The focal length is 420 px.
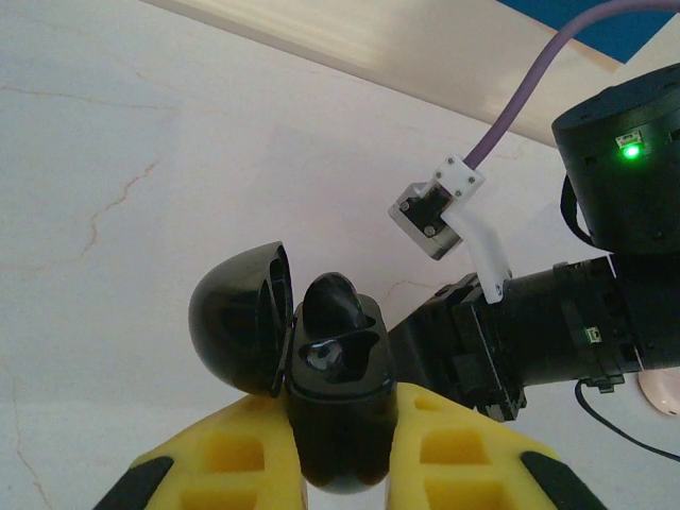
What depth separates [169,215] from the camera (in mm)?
295

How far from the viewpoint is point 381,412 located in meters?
0.070

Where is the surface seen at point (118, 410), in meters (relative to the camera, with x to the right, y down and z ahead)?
(-0.116, 0.082, 0.216)

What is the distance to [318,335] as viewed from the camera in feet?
0.280

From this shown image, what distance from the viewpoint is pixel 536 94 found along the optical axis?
59.2 centimetres

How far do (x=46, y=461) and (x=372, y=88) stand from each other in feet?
1.540

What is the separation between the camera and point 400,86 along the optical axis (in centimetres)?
56.3

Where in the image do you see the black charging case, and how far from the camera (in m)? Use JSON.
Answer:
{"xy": [338, 452], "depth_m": 0.071}

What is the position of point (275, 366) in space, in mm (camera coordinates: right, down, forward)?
(-12, 20, 75)

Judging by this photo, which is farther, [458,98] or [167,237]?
[458,98]

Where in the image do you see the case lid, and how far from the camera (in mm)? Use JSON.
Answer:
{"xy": [239, 330], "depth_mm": 70}

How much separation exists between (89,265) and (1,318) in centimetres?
5.1

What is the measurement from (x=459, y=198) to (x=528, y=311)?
0.215 feet

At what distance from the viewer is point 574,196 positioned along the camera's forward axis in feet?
0.628

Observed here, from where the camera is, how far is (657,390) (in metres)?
0.380

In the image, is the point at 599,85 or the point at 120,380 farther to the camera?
the point at 599,85

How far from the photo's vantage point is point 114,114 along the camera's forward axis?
1.071 feet

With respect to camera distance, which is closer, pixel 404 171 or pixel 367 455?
pixel 367 455

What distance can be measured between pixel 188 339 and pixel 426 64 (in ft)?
1.514
